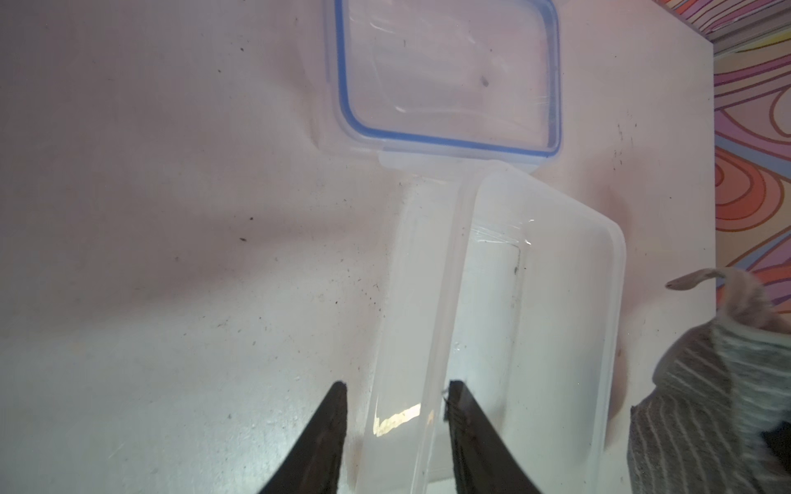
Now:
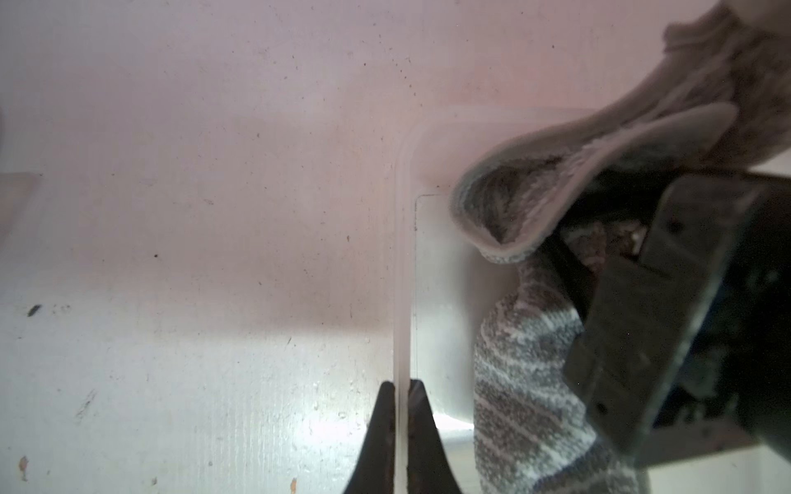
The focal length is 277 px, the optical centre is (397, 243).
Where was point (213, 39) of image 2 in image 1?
[154, 324]
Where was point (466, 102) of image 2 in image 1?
[425, 310]
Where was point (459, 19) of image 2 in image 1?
[415, 237]
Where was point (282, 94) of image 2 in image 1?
[252, 361]
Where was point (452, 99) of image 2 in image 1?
[414, 311]
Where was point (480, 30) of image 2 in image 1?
[432, 242]
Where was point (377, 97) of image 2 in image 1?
[351, 331]
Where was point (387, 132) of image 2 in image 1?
[363, 361]
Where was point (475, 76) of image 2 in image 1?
[430, 285]
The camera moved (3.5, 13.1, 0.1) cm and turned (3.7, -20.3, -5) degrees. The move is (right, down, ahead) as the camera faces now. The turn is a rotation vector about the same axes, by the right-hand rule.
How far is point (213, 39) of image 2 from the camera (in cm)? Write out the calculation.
In image 1: (154, 324)
Lens distortion: small, but non-square pixels can throw off triangulation
Depth ≈ 14.1 cm
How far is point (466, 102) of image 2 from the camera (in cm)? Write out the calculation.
In image 1: (425, 310)
Lens distortion: small, but non-square pixels can throw off triangulation
Depth ≈ 15.8 cm
